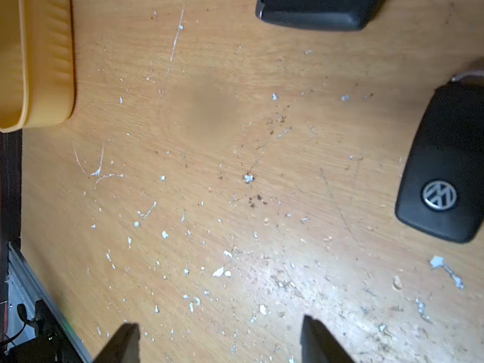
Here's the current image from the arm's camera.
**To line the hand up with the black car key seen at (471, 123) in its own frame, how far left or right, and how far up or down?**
10.5 centimeters right / 5.1 centimeters up.

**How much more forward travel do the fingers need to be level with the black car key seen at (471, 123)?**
5.3 centimeters.

